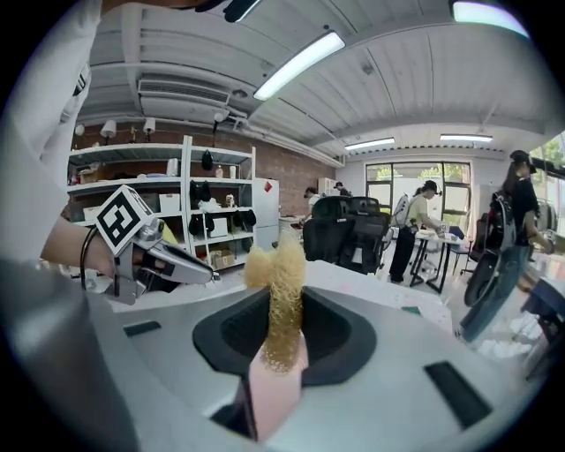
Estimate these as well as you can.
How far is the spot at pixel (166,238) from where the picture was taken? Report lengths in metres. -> 1.208 metres.
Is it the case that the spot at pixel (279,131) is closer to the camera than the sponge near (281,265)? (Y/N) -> N.
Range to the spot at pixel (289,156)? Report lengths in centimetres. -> 317.0 centimetres.
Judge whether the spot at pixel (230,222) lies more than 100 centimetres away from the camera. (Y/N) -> Y.
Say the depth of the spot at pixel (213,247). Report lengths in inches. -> 76.4 inches.
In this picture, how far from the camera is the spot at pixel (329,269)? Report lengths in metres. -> 0.597 metres.
